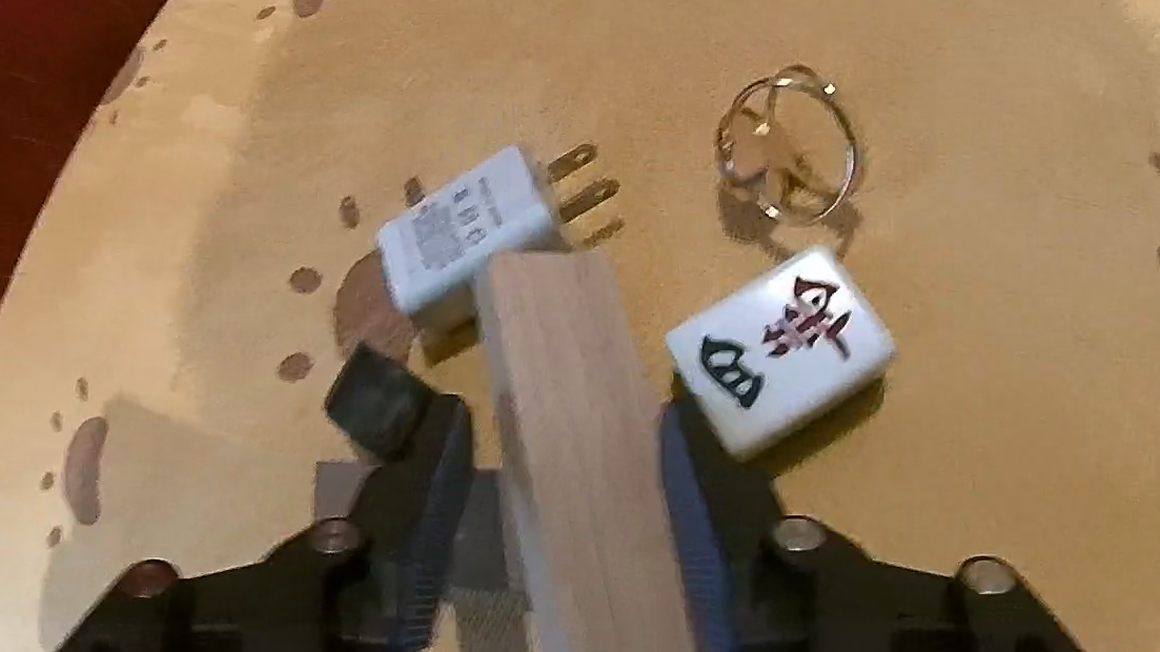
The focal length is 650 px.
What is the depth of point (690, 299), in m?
0.15
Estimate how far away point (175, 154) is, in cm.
24.6
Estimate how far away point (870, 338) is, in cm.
11.3
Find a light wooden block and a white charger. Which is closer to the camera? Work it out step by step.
Light wooden block: at (575, 399), depth ~ 12.5 cm
White charger: at (500, 204), depth ~ 14.9 cm
Depths: 12.5 < 14.9
Closer to the camera: light wooden block
